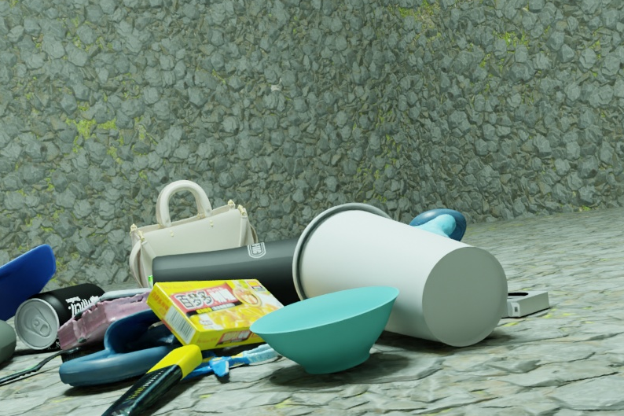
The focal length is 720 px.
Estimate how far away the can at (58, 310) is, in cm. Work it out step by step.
Edge pixels: (89, 283), (30, 348)
Real span across the view ≈ 12.7 cm
Span in the image = √((89 - 30)² + (348 - 283)²) = 88 px
Depth = focal length × real span / span in the image = 720 × 12.7 / 88 = 103.9 cm
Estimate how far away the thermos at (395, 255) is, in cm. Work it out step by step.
Edge pixels: (300, 238), (503, 316)
Real span across the view ≈ 20.5 cm
Span in the image = √((503 - 300)² + (316 - 238)²) = 217 px
Depth = focal length × real span / span in the image = 720 × 20.5 / 217 = 68.0 cm
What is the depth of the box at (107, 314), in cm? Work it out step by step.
Edge pixels: (60, 347), (149, 288)
Real span across the view ≈ 12.9 cm
Span in the image = √((149 - 60)² + (347 - 288)²) = 107 px
Depth = focal length × real span / span in the image = 720 × 12.9 / 107 = 86.8 cm
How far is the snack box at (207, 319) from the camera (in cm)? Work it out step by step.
Edge pixels: (152, 310), (283, 306)
Real span across the view ≈ 13.2 cm
Span in the image = √((283 - 152)² + (310 - 306)²) = 131 px
Depth = focal length × real span / span in the image = 720 × 13.2 / 131 = 72.5 cm
